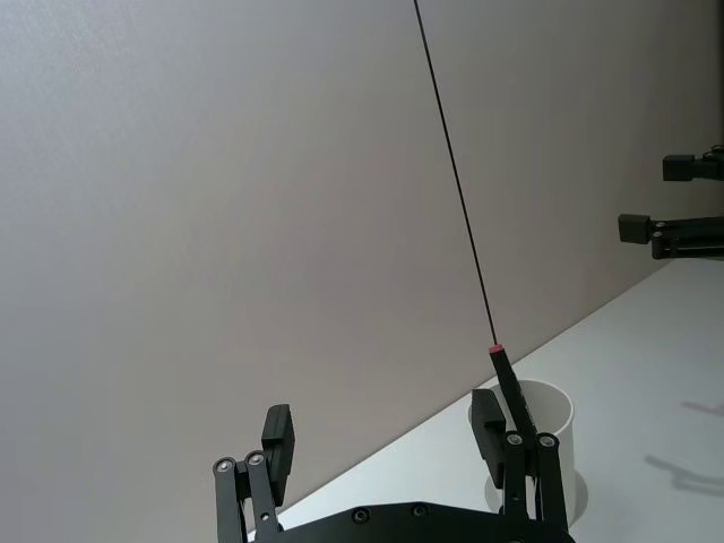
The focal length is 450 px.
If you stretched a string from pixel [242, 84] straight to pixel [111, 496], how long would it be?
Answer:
40.2cm
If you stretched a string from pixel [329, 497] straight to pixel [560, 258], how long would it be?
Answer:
44.4cm
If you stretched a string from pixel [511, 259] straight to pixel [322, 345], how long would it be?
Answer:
28.4cm
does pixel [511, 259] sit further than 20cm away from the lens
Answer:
Yes
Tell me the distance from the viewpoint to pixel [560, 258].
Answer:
64.2cm
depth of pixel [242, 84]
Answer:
41.7cm
